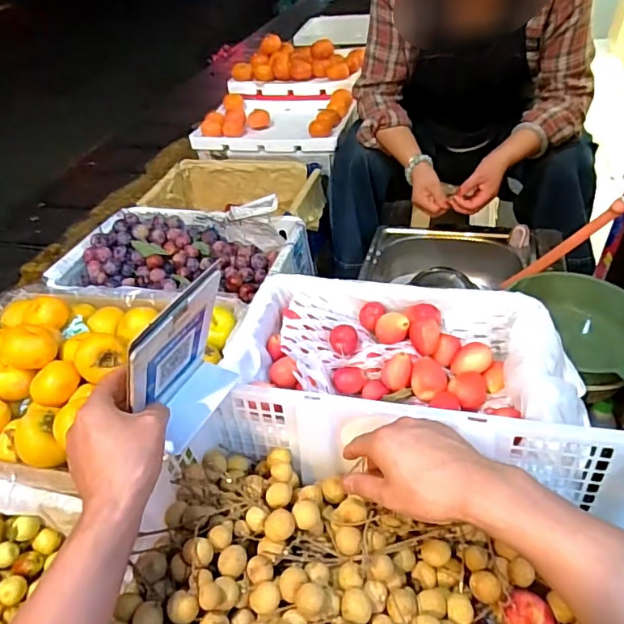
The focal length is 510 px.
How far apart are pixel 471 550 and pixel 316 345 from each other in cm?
31.9

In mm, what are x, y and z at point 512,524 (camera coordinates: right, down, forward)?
(137, 145, 346)

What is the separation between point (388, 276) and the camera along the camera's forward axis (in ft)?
4.212

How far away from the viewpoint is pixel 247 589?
0.449 meters

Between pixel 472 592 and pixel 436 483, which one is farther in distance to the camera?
pixel 472 592

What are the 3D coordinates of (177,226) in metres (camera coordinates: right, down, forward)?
(-0.311, -0.197, 1.171)

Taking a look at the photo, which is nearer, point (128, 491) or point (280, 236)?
point (128, 491)

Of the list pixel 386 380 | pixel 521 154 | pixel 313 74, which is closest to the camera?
pixel 386 380

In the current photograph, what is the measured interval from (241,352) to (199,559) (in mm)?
277

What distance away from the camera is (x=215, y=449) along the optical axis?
59.3cm

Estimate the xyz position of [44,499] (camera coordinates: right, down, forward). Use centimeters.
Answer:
(-34.0, 23.8, 64.4)

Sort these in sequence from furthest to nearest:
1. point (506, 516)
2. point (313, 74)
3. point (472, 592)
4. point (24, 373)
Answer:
point (313, 74) > point (24, 373) > point (472, 592) > point (506, 516)

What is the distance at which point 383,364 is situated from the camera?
67.4cm

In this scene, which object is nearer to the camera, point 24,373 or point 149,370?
point 149,370

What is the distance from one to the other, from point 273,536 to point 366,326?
1.122 feet

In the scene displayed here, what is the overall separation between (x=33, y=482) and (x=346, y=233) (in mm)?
890

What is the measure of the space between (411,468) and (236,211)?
837 millimetres

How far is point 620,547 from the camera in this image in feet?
1.040

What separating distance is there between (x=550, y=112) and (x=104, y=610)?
1100 mm

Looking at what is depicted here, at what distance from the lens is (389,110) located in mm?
1132

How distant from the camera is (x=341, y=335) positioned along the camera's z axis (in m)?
0.693

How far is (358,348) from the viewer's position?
2.288ft

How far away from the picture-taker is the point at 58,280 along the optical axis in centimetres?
102.5
